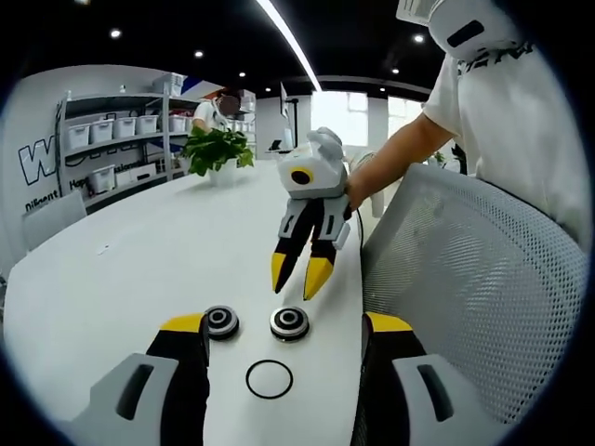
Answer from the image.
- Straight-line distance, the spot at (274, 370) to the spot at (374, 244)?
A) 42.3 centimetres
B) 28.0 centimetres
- B
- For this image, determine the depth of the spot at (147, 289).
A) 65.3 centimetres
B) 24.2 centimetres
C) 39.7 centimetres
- B
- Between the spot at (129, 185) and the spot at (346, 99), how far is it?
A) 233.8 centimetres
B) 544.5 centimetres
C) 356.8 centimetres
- B
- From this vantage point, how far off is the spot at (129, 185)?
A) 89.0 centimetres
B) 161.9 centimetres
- B
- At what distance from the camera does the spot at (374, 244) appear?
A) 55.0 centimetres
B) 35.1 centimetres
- B
